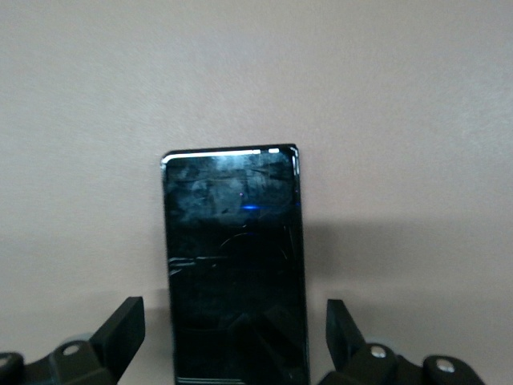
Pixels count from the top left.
Hey, is the hand aimed at the long slim black phone seen at (234, 230) to within about 21 millimetres? (yes/no)
no

